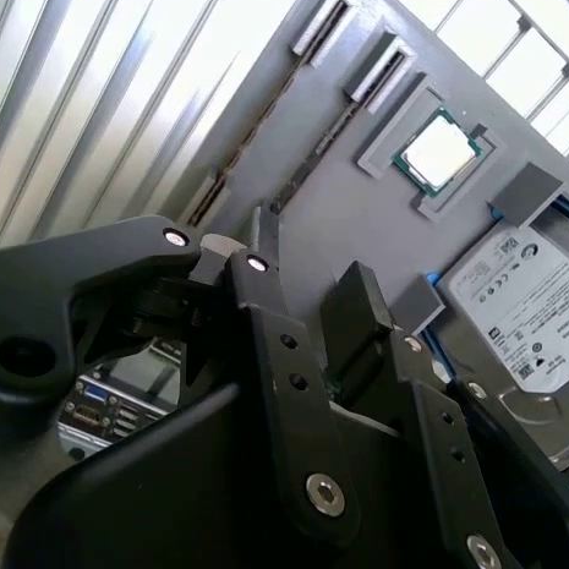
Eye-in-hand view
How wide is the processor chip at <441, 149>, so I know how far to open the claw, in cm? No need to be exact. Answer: approximately 4 centimeters
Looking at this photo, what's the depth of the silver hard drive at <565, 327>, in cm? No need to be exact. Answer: approximately 22 centimeters
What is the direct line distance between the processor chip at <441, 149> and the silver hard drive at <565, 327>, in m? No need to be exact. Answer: approximately 0.11 meters
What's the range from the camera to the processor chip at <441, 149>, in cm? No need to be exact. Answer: approximately 27 centimeters
